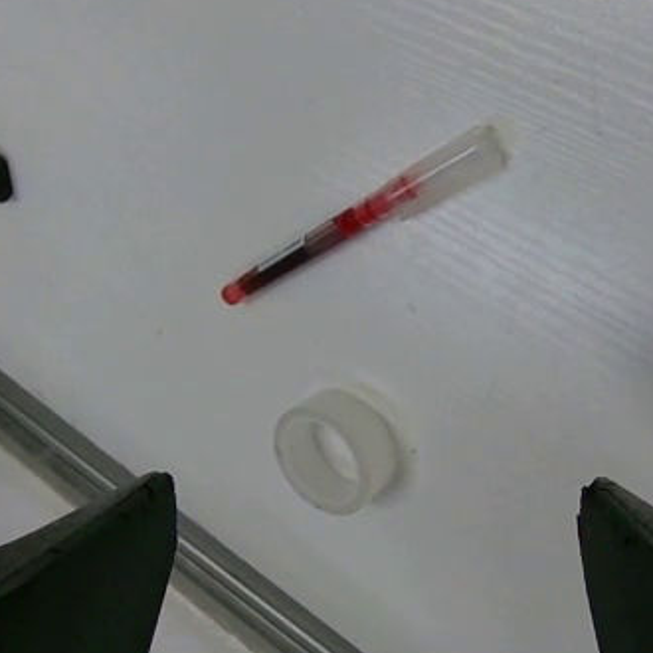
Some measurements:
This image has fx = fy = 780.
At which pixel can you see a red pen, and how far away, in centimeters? [361, 216], 27.3 cm
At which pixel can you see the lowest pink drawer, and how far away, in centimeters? Can't see any lowest pink drawer.
